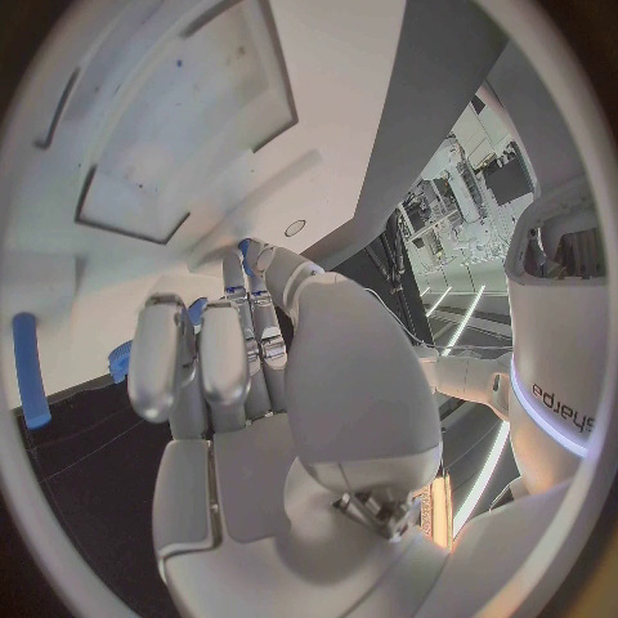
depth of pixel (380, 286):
26 in
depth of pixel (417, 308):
50 in
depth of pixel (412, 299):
50 in
